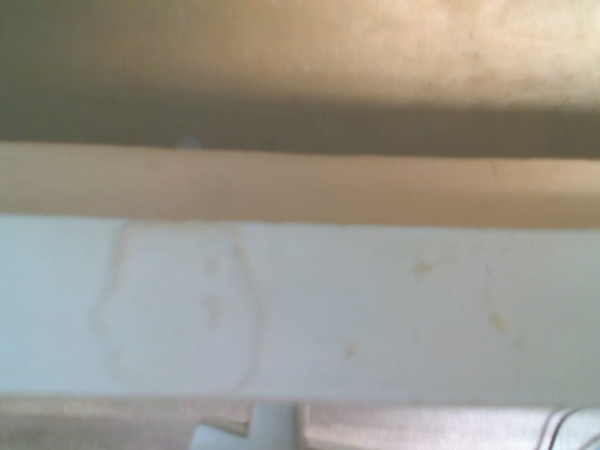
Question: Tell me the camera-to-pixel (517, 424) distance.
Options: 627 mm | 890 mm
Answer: 890 mm

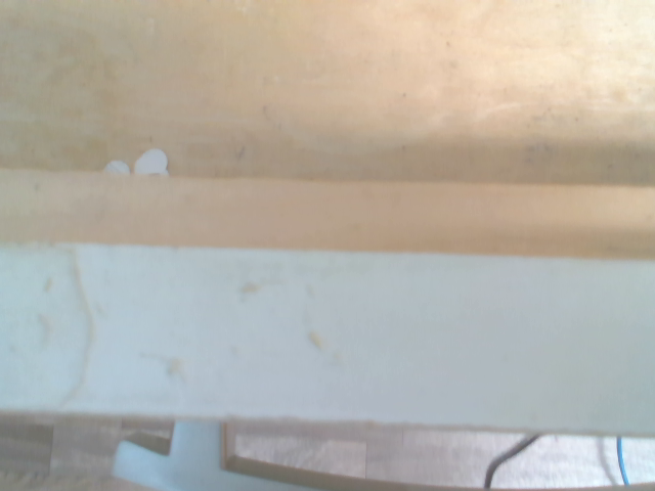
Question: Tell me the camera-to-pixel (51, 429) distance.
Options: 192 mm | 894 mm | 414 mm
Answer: 894 mm

